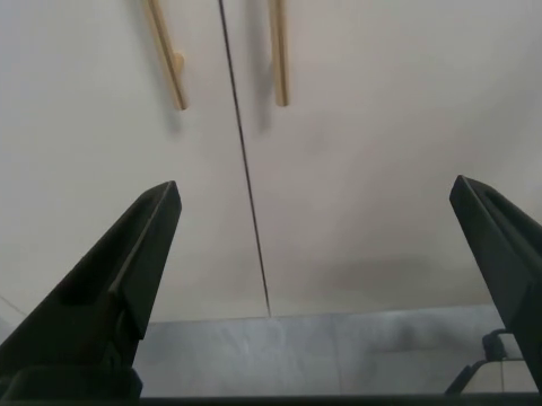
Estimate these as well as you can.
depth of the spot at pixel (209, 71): 29 centimeters
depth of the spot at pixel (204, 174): 37 centimeters
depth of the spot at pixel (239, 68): 29 centimeters
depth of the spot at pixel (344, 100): 31 centimeters
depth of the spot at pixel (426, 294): 61 centimeters
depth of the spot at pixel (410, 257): 51 centimeters
